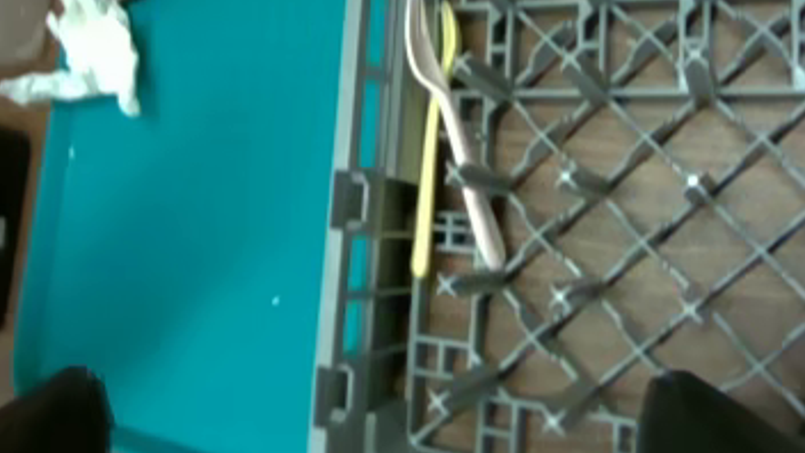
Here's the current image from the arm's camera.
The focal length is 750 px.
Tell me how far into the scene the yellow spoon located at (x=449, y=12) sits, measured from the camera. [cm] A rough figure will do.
43 cm.

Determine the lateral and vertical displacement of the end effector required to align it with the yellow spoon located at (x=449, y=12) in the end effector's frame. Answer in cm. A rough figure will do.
Right 4 cm / down 4 cm.

